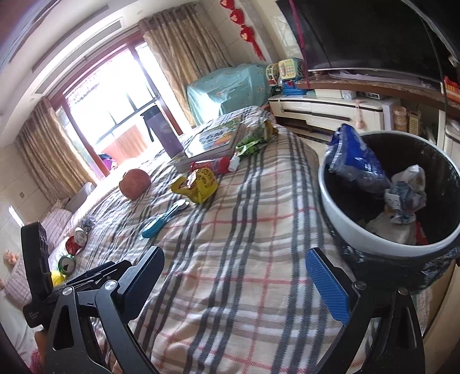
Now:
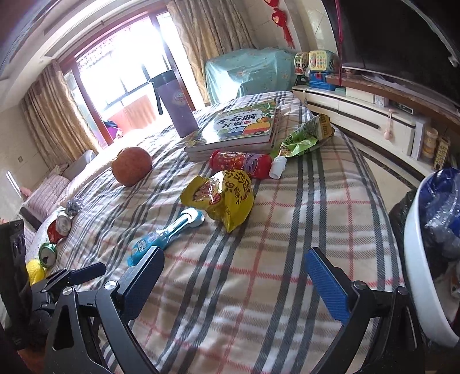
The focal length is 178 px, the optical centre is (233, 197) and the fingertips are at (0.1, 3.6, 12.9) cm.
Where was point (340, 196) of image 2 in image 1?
[271, 171]
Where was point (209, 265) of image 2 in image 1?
[190, 225]
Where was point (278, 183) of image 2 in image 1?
[234, 173]
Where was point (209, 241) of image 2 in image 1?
[191, 214]
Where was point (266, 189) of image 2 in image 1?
[226, 178]
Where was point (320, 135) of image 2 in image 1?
[266, 135]
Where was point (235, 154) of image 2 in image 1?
[207, 161]
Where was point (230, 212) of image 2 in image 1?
[200, 192]
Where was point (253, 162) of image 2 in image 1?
[217, 163]
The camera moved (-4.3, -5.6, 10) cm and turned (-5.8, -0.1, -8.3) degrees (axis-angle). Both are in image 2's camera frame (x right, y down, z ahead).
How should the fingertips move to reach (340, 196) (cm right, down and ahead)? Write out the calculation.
Match in image 1: (271, 171)
Lens distortion: too large to triangulate
Estimated depth ≈ 15.3 cm
Right of the camera ≈ 10.6 cm
Down from the camera ≈ -0.1 cm
From the fingertips = (right, down, depth) - fingertips = (10.6, -0.1, 15.3) - (0.1, 3.6, 12.9) = (10.5, -3.7, 2.4) cm
Would the fingertips close on that exact spot? no
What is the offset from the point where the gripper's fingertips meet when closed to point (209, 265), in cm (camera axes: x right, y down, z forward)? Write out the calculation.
Match in image 1: (190, 225)
Lens distortion: small
Corrected for the turn = (190, 225) rotated by (5.8, 0.1, 8.3) degrees = (188, 200)
Shift in y = 200 - 265 = -65 px
Pixels from centre = 200 - 197 = 3 px
Depth = (focal length × move down - pixels from centre × move ahead) / shift = (178 × (-5.6) - 3 × 10) / (-65) = (-996.8 - 30) / (-65) = -1026.8 / (-65) = 15.8 cm
Right of the camera ≈ -2.3 cm
Down from the camera ≈ 6.5 cm
From the fingertips = (right, down, depth) - fingertips = (-2.3, 6.5, 15.8) - (0.1, 3.6, 12.9) = (-2.4, 2.9, 2.9) cm
Would the fingertips close on that exact spot? no
